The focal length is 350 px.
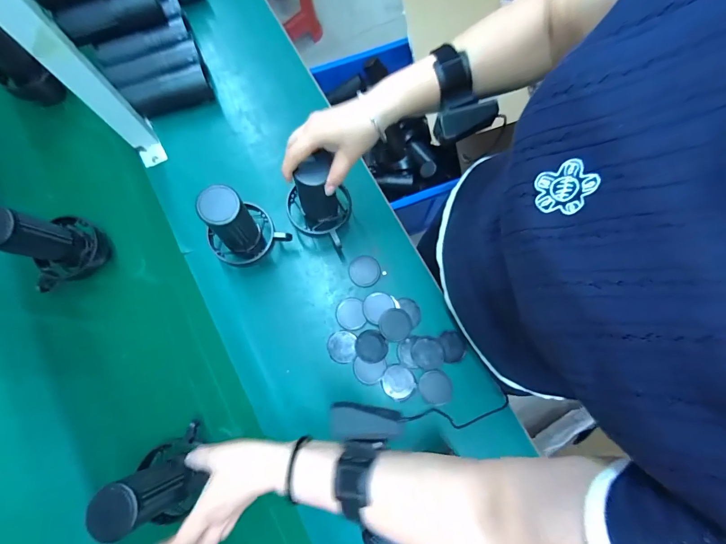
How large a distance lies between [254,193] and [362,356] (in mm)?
337

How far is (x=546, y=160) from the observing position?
0.769 feet

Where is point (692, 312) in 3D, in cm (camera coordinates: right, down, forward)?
(15.1, 1.8, 16.0)

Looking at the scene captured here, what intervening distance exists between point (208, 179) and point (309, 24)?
130.7 cm

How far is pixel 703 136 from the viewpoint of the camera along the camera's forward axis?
0.168 meters

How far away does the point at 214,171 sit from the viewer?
24.88 inches

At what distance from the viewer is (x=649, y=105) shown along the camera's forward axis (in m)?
0.188

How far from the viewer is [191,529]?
1.106ft

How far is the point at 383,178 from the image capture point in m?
1.072

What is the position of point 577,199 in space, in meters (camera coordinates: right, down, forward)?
(0.134, -0.045, 0.218)

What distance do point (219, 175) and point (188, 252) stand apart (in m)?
0.149

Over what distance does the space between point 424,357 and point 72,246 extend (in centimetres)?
55.4

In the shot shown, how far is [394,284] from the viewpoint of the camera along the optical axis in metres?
0.574

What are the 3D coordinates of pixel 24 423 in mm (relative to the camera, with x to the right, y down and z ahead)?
(-734, 329, 759)

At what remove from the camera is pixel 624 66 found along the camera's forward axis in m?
0.199

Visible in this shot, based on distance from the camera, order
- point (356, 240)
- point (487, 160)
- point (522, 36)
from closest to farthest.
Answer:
point (522, 36), point (487, 160), point (356, 240)

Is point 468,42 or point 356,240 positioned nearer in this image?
point 468,42

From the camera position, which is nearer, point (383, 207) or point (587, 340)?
point (587, 340)

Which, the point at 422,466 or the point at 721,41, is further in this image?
the point at 422,466

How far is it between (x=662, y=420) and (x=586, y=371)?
0.040 metres

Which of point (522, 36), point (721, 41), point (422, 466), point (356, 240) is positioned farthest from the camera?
point (356, 240)

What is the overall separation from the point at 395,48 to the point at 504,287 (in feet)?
3.712

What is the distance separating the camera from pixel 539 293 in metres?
0.225
